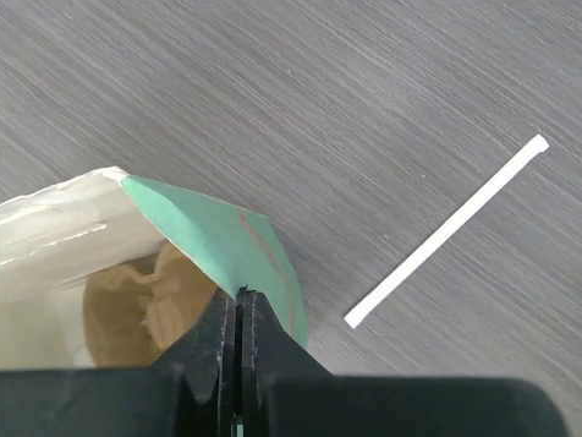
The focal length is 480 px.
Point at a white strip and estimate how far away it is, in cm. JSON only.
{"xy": [538, 145], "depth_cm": 42.4}
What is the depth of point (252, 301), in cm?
12.8
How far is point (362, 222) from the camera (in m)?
0.43
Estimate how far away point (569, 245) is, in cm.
41.6
